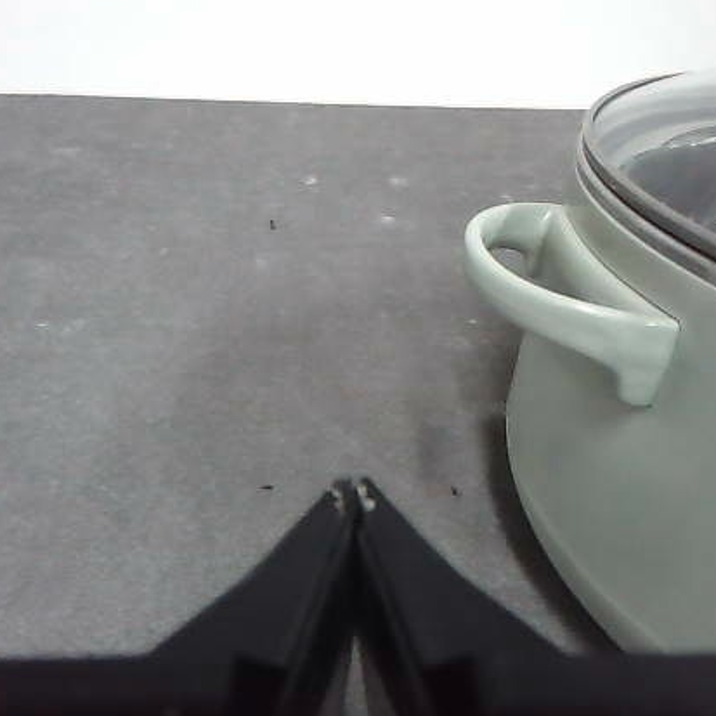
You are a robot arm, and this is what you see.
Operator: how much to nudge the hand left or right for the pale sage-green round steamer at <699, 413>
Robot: Right 8.2 centimetres
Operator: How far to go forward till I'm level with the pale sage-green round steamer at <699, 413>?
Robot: 5.4 centimetres
